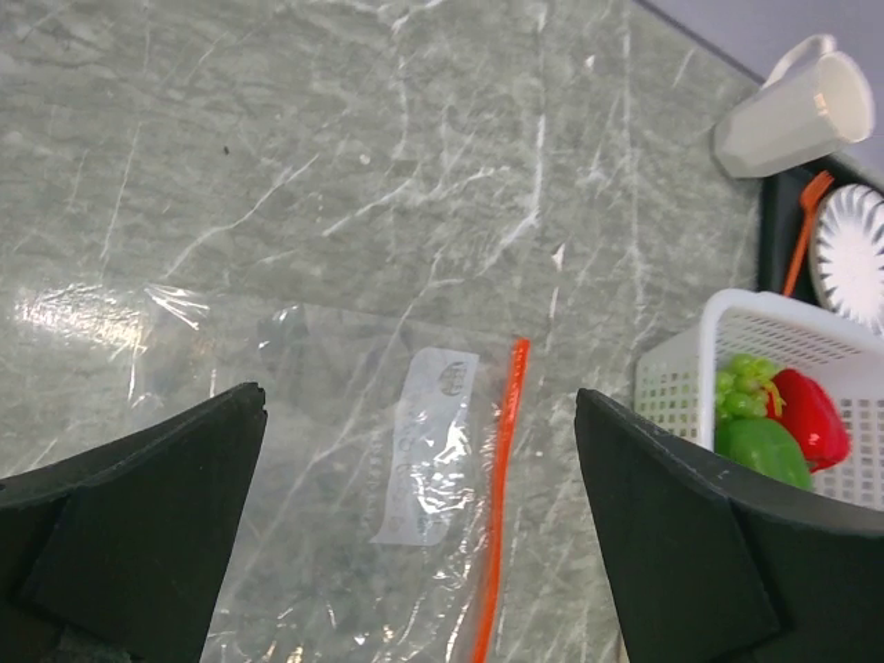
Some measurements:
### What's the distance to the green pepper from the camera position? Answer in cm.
Approximately 41.9cm.

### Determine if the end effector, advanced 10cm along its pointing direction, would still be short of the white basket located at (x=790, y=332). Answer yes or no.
Yes.

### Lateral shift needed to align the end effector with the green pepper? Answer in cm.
Right: 25.5cm.

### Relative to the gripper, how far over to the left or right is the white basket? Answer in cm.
Right: 28.6cm.

